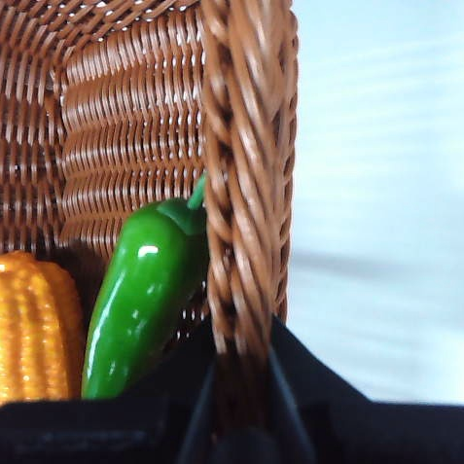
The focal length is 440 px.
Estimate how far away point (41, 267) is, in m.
0.203
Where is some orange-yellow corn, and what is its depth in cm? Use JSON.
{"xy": [19, 332], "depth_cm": 18.7}
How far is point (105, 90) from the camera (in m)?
0.213
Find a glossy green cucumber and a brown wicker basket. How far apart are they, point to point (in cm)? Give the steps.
Glossy green cucumber: pixel (140, 303), depth ≈ 13.9 cm
Brown wicker basket: pixel (126, 127), depth ≈ 20.5 cm
Gap across the image ≈ 7.4 cm
Depth gap = 20.5 - 13.9 = 6.6 cm
Straight-line distance = √(gap across the image² + depth gap²) = √(7.4² + 6.6²) = 9.9 cm
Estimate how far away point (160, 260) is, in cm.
13.6
